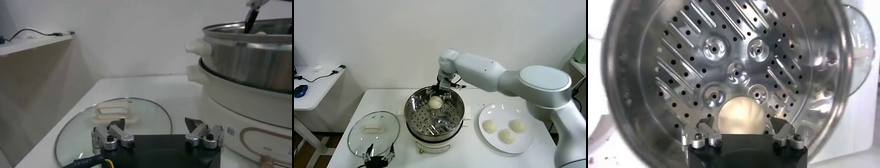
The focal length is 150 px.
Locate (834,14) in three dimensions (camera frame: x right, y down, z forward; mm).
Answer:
(135, -97, 205)

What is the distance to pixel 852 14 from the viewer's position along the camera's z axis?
460mm

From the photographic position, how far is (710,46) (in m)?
0.231

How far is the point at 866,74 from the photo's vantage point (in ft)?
1.656

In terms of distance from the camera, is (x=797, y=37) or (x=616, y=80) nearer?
(x=616, y=80)

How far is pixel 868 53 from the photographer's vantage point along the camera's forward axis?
0.495 meters

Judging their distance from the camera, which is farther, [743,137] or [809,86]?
[809,86]

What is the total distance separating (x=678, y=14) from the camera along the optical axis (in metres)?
0.211

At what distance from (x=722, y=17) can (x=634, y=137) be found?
0.639 ft

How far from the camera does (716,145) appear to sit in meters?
0.143

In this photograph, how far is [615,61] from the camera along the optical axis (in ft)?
0.502

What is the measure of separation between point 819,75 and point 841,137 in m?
0.384

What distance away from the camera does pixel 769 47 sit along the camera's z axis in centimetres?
25.7

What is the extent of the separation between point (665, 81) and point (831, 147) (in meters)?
0.555

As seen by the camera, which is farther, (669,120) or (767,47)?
(767,47)

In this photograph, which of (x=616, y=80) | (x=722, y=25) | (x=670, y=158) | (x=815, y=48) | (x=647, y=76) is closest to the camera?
(x=616, y=80)

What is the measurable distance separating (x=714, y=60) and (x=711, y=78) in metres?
0.028

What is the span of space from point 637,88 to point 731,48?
0.142 meters

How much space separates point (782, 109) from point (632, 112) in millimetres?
229

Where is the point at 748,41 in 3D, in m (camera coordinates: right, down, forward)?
(0.021, -0.072, 0.246)

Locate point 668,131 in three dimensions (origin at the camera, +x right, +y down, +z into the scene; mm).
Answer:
(-99, 68, 224)

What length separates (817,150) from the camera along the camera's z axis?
0.690 ft

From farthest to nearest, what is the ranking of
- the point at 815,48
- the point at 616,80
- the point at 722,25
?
1. the point at 815,48
2. the point at 722,25
3. the point at 616,80
